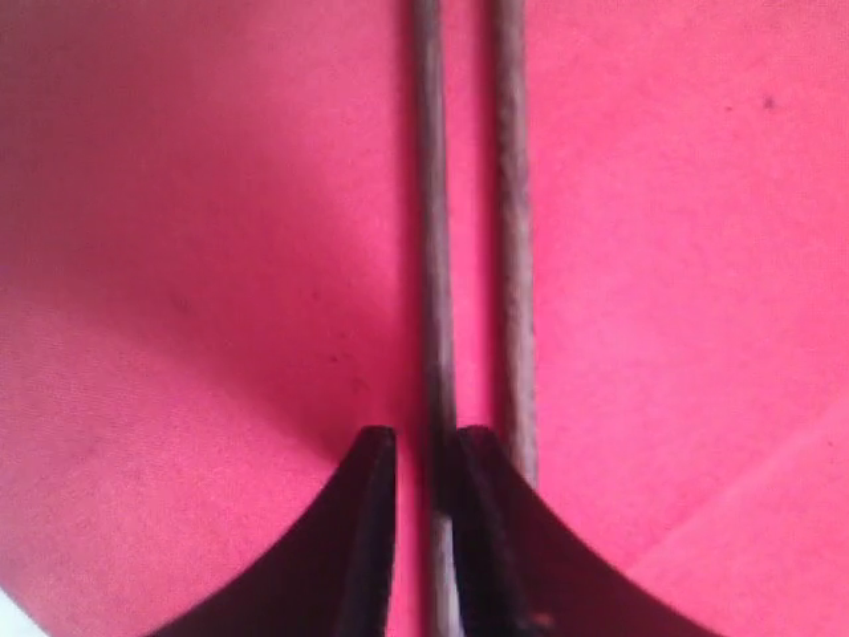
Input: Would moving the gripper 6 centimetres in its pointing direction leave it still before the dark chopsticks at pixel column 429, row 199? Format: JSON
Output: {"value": false}
